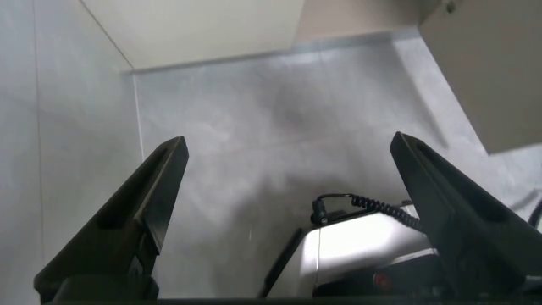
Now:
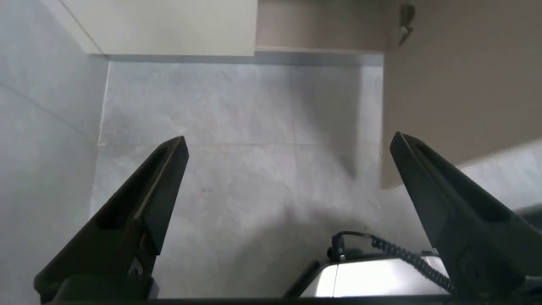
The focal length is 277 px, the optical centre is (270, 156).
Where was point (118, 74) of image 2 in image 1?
[146, 86]
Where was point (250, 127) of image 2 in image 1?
[290, 121]
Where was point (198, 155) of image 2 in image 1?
[244, 158]
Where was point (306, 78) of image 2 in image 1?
[338, 62]
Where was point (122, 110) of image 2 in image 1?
[158, 124]
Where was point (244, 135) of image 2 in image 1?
[285, 130]
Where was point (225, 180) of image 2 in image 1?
[276, 179]
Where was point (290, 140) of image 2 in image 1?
[331, 128]
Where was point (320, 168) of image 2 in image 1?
[365, 151]
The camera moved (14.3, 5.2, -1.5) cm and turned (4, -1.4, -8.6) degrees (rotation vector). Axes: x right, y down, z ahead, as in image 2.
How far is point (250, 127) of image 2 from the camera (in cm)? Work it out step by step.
In image 1: (290, 121)
Lens distortion: small
Corrected for the turn = (290, 121) rotated by (-4, 1.4, 8.6) degrees = (300, 144)
Shift in x = 300 − 250 = 50 px
Pixels from centre = 300 − 270 = 30 px
Depth = (focal length × move right − pixels from centre × move ahead) ÷ shift = (277 × 14.3 − 30 × (-1.5)) ÷ 50 = (3961.1 − (-45)) ÷ 50 = 4006.1 ÷ 50 = 80.1 cm
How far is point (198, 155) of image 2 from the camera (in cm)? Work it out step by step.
In image 1: (244, 158)
Lens distortion: small
Corrected for the turn = (244, 158) rotated by (-4, 1.4, 8.6) degrees = (249, 174)
Shift in x = 249 − 198 = 51 px
Pixels from centre = 249 − 270 = -21 px
Depth = (focal length × move right − pixels from centre × move ahead) ÷ shift = (277 × 14.3 − (-21) × (-1.5)) ÷ 51 = (3961.1 − 31.5) ÷ 51 = 3929.6 ÷ 51 = 77.1 cm
